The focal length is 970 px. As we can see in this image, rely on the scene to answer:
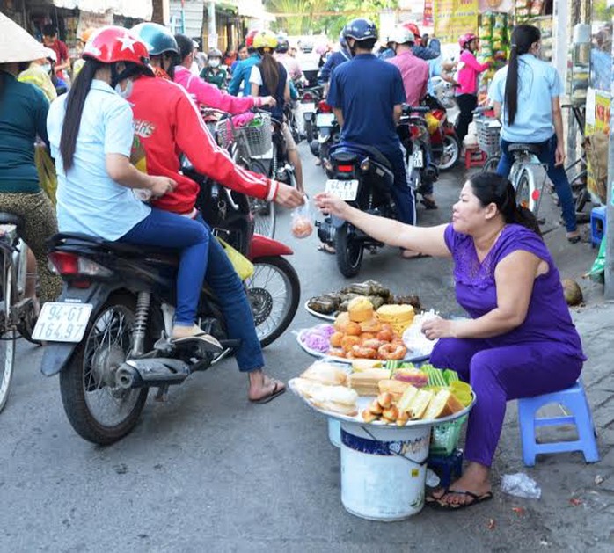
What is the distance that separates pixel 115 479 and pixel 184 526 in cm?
59

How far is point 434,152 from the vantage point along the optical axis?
12.8m

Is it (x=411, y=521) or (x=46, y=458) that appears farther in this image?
(x=46, y=458)

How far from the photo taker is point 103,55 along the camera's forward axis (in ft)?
14.7

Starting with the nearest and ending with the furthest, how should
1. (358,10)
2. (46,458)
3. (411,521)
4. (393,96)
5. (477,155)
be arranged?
(411,521), (46,458), (393,96), (477,155), (358,10)

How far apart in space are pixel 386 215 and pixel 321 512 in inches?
195

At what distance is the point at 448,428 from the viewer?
13.2 feet

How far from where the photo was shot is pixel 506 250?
13.4ft

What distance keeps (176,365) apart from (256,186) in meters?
0.96

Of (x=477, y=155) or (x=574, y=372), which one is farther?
(x=477, y=155)

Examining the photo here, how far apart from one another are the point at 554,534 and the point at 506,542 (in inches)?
7.9

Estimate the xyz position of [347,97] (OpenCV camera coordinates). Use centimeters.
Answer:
(35, -156, 839)

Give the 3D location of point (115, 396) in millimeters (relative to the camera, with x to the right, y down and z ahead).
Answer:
(-952, 595, 4812)

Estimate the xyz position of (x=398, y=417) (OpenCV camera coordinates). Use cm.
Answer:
(35, 53, 367)

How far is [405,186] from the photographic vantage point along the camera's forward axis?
856cm

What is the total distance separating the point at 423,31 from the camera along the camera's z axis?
30.0 m

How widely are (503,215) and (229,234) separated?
88.7 inches

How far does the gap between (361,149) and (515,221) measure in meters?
4.08

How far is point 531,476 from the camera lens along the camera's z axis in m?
4.29

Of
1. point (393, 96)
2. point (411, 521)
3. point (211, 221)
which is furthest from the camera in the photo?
point (393, 96)

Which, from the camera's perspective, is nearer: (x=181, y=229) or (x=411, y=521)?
(x=411, y=521)

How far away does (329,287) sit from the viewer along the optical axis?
7.92 m

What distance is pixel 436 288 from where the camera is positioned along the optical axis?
25.9ft
